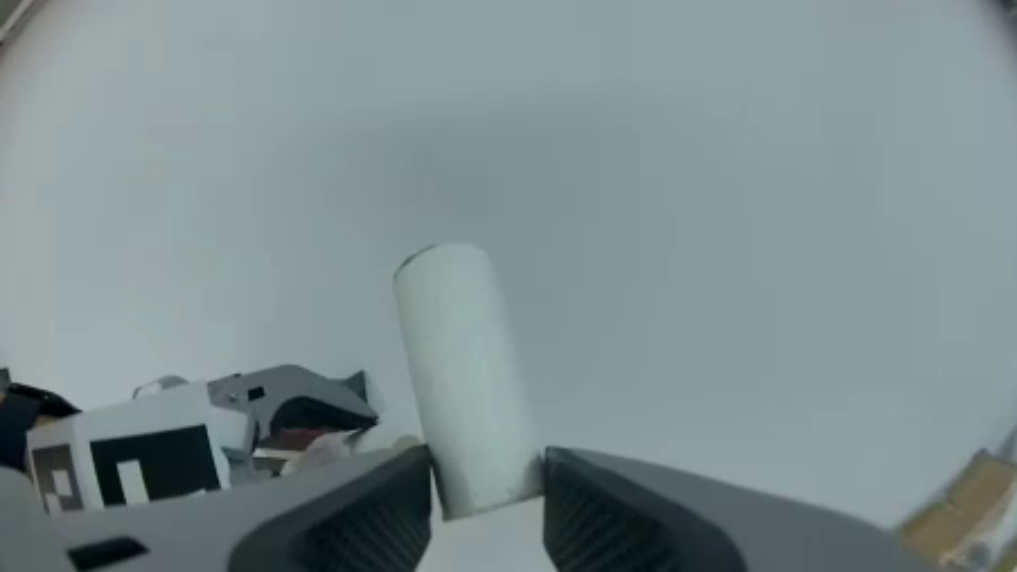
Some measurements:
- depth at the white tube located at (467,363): 113 millimeters
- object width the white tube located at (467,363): 38 millimeters
